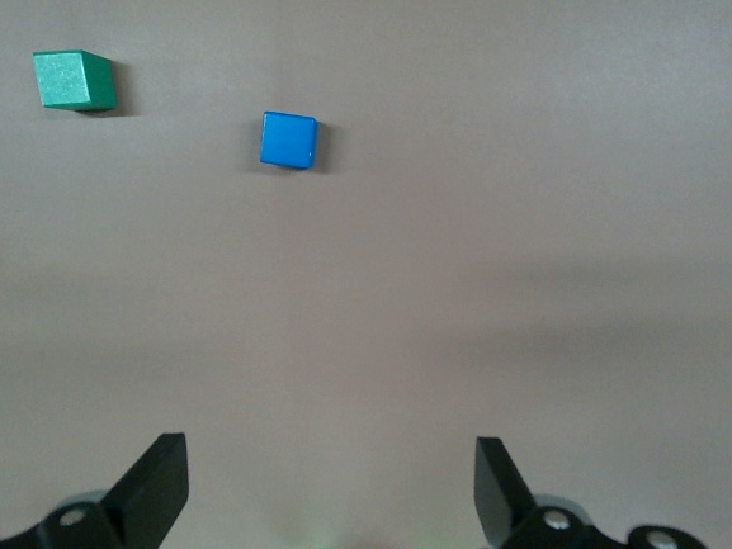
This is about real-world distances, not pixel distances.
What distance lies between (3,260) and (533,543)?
2.142 ft

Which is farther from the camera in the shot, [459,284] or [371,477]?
[371,477]

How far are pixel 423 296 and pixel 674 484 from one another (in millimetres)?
416

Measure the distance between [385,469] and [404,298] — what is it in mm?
228

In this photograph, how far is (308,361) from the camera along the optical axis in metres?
0.590

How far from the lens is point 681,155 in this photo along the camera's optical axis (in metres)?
0.527

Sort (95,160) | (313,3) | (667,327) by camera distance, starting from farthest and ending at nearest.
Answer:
(667,327)
(95,160)
(313,3)

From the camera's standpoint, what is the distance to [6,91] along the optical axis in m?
0.519

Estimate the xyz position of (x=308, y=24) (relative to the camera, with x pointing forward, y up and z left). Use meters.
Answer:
(0.500, 0.257, 0.059)

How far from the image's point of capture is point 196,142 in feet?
1.739

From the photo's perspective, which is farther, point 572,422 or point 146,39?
point 572,422

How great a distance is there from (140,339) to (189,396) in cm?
9.1

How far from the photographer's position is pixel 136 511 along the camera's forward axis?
117mm

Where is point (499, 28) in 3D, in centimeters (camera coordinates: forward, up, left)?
(49.9, 25.3, -13.7)

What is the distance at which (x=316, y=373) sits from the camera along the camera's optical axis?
0.593 meters

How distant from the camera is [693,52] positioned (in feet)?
1.647

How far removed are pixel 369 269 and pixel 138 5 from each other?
14.38 inches

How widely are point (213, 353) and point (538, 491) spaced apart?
0.447 meters

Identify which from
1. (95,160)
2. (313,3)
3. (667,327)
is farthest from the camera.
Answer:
(667,327)

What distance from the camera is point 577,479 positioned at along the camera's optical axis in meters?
0.625

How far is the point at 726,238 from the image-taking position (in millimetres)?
548

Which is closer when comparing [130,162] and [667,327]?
[130,162]

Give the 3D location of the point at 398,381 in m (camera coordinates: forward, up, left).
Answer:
(0.594, -0.129, -0.040)
